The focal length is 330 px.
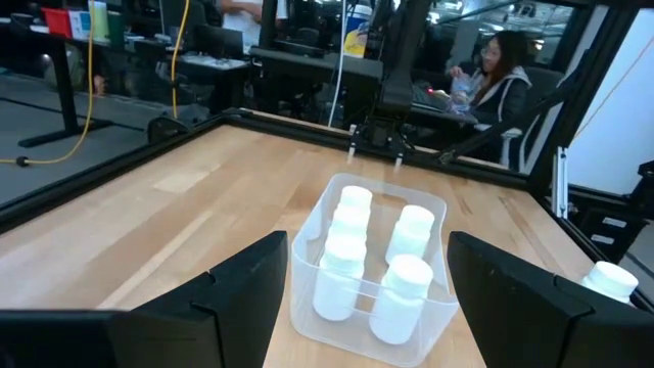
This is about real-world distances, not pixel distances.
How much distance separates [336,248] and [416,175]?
465 mm

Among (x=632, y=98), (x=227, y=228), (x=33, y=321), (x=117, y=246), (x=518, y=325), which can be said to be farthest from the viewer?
(x=632, y=98)

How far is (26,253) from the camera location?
0.311 metres

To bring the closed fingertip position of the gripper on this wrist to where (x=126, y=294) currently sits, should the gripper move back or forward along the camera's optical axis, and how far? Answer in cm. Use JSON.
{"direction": "forward", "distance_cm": 17.8}

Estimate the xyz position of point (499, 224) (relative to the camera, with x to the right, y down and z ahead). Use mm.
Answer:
(285, 62, 555)

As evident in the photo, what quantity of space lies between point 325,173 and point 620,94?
2892 mm

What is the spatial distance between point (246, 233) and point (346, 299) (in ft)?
0.622

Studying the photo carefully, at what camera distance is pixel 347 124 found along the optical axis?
3.632ft

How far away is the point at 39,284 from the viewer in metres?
0.281

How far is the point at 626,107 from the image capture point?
2.420 metres

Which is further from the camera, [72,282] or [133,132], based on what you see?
[133,132]

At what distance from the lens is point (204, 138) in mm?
679

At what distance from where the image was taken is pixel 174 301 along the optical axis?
0.200 ft

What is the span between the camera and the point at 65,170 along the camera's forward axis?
2251mm

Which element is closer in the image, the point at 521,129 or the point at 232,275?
the point at 232,275

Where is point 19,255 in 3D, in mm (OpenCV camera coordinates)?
(-291, 63, 307)

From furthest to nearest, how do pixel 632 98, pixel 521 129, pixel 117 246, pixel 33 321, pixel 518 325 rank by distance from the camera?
pixel 632 98
pixel 521 129
pixel 117 246
pixel 518 325
pixel 33 321

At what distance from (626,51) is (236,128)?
2.971 meters

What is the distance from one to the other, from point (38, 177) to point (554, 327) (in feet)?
9.219

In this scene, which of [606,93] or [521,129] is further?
[606,93]

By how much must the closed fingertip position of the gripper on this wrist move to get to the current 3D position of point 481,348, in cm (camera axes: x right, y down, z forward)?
(2.9, 2.3, -2.4)

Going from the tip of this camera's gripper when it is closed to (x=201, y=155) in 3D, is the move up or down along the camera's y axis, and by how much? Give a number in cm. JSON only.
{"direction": "up", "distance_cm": 7.6}

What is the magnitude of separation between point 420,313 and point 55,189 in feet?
1.414

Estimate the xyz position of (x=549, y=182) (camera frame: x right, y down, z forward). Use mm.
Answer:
(466, -10, 699)

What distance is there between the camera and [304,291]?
269mm

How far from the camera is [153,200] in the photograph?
0.434 metres

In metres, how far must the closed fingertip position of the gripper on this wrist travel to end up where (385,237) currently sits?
0.349
